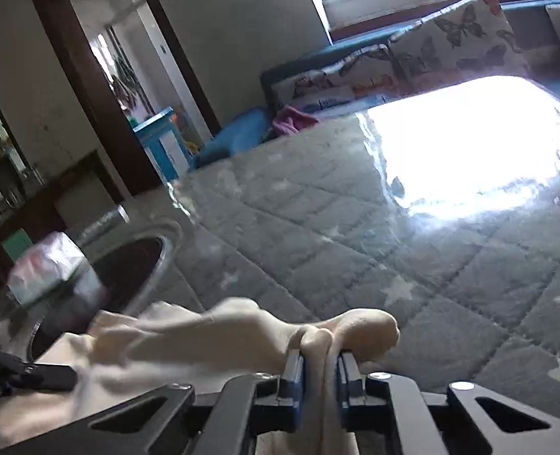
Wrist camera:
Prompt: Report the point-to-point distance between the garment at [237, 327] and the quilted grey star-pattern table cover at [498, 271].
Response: 16.4 centimetres.

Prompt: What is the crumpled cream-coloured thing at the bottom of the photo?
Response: It is a piece of fabric, bunched up into folds.

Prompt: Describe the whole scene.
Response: A gripper with dark jaws is close to some crumpled cream fabric on a grey quilted surface patterned with stars. Bright light reflects off the far part of the surface. Behind it are patterned cushions, something blue and a pinkish-red cloth.

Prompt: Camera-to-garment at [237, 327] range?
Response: 20.4 centimetres.

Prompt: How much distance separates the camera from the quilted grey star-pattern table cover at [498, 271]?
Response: 21.0 centimetres.

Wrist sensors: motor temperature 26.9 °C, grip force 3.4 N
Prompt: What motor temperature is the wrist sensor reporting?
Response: 26.9 °C

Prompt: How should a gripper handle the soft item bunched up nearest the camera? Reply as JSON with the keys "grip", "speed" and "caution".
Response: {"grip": "pinch a raised fold gently", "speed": "slow", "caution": "avoid snagging or pulling on the surface underneath"}

